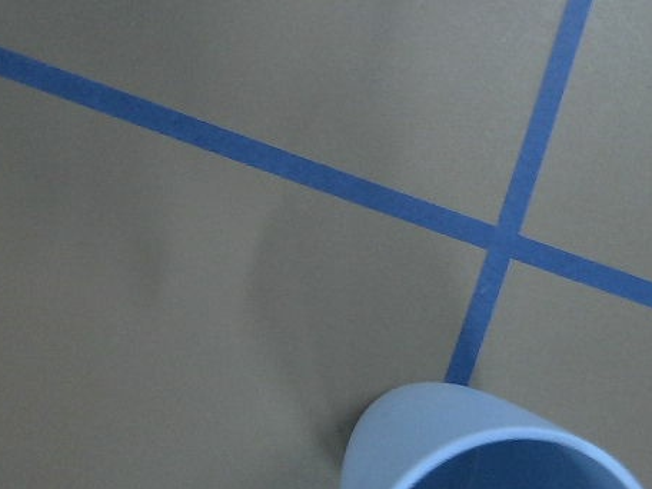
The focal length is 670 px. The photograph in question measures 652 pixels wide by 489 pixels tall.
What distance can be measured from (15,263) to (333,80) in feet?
0.449

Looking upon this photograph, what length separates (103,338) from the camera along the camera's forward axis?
251 mm

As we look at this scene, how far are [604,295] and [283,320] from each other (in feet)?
0.424

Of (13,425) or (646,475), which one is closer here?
(13,425)

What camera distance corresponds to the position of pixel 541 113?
263 millimetres

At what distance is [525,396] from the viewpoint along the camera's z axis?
0.867ft

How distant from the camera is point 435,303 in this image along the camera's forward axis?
0.261 metres

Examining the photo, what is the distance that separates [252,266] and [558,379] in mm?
130

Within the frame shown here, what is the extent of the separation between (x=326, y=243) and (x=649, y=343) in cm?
13.8

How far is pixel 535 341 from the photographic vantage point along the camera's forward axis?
265 mm

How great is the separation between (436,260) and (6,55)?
7.04 inches

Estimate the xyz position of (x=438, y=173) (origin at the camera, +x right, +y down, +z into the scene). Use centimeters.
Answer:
(4.4, -2.8, 26.0)

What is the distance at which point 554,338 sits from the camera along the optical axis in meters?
0.265

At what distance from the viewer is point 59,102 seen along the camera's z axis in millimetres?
248

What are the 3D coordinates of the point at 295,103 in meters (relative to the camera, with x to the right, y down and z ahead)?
(-0.012, -0.054, 0.255)

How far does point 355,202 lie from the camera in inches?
10.14

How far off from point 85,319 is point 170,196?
5.5 cm

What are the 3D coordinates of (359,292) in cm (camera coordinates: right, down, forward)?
(1.3, 1.9, 25.9)

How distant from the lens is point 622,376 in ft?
0.879
